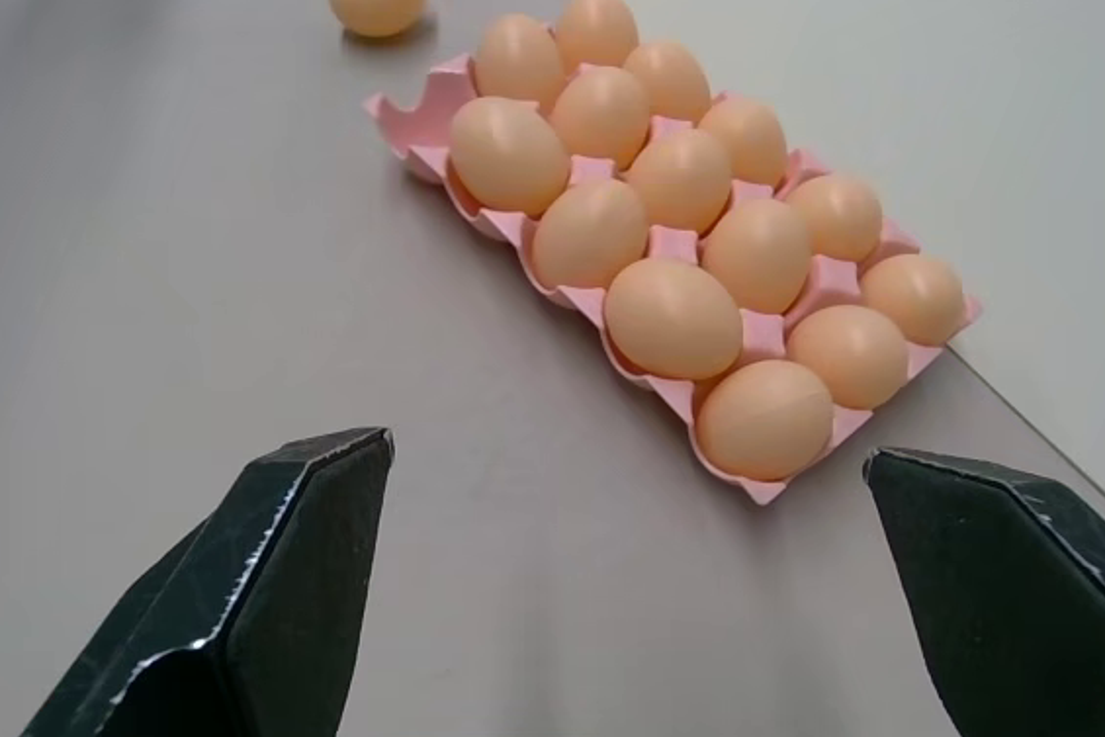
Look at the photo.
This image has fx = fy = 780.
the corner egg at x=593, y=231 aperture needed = 40 millimetres
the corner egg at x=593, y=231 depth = 273 millimetres
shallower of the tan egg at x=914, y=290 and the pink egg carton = the tan egg
